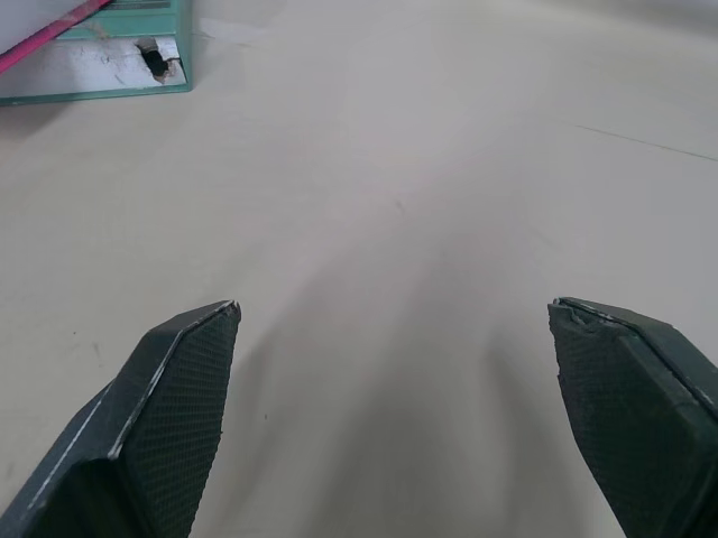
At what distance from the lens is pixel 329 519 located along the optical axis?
10.2 centimetres

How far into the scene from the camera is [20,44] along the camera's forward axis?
0.191 m

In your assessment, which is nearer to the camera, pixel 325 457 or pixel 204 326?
pixel 204 326

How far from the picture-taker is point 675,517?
0.198 ft

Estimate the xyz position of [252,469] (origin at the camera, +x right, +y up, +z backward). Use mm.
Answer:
(-24, -48, -109)

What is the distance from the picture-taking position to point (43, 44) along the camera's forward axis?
0.641ft

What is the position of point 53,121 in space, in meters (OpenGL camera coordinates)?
(-0.139, 0.070, -0.205)

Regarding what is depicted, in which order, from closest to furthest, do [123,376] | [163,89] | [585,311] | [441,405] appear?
1. [123,376]
2. [585,311]
3. [441,405]
4. [163,89]

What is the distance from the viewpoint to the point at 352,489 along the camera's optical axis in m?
0.107

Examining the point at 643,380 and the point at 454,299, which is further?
the point at 454,299

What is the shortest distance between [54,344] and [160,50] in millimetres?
158

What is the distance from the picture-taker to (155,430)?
2.48 inches

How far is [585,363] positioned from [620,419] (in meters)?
0.014

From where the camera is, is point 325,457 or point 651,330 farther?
point 325,457

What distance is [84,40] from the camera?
20.8 cm

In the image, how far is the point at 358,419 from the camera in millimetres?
119

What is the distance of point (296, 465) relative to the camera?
0.110 metres

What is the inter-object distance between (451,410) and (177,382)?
0.077 metres

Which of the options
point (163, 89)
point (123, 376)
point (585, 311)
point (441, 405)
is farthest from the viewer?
point (163, 89)

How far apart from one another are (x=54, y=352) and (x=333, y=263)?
0.292 feet

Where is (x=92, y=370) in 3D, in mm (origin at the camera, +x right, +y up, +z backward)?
(-74, -28, -126)

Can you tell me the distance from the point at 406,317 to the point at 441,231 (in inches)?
1.67

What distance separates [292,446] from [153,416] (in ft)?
0.189
